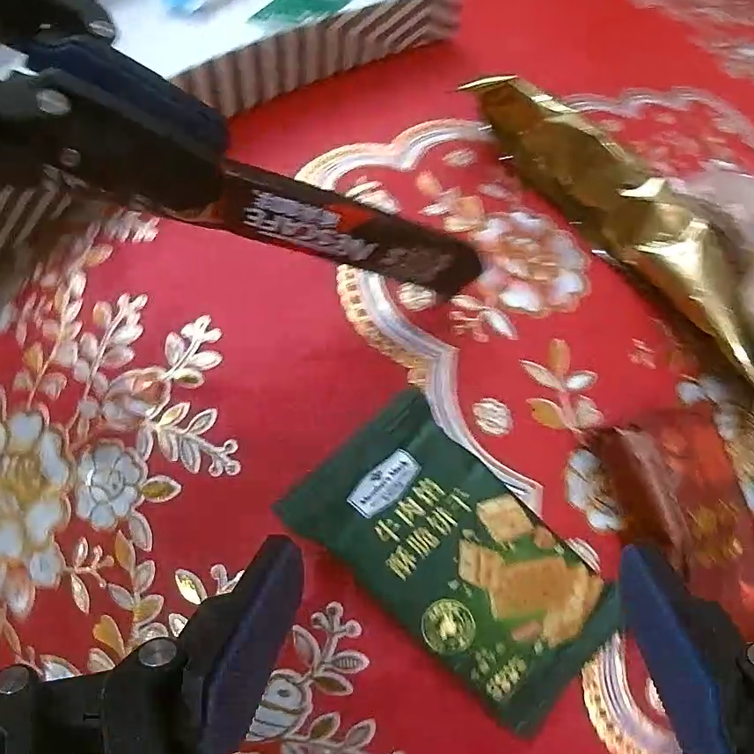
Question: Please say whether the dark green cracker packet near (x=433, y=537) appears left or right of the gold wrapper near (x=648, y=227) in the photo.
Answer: Left

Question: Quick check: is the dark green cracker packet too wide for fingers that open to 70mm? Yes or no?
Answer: No

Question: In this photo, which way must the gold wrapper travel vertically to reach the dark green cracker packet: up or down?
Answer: Down

